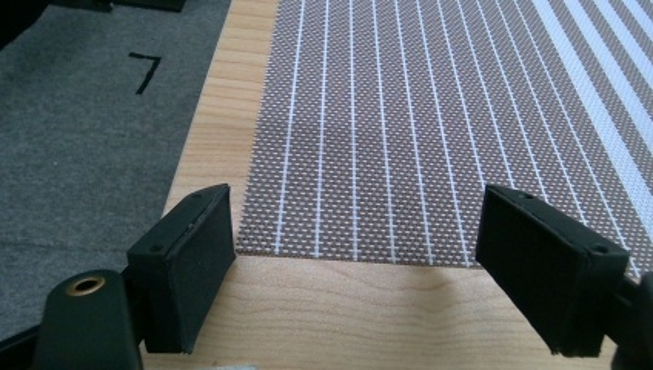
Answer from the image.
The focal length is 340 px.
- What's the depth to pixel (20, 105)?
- Looking through the camera, pixel (20, 105) is about 0.836 m away.
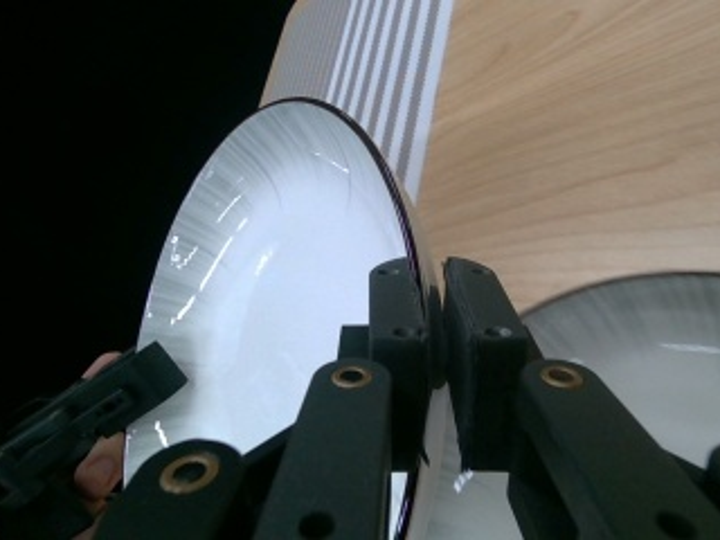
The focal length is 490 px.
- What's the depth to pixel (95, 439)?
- Looking through the camera, pixel (95, 439) is about 0.208 m away.
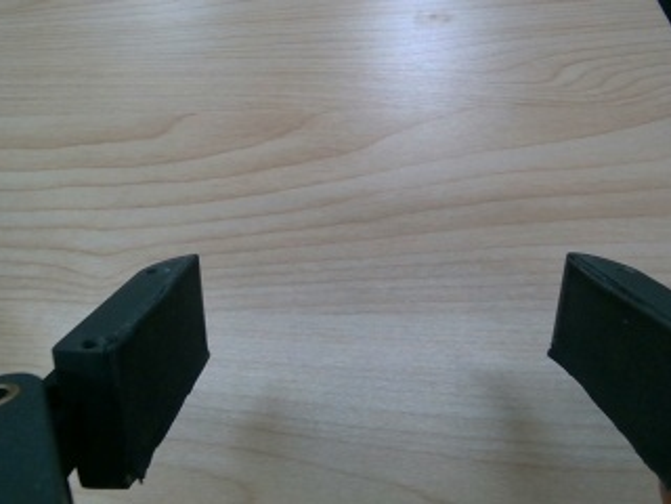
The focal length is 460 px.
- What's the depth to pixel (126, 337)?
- Looking through the camera, pixel (126, 337) is about 0.067 m away.
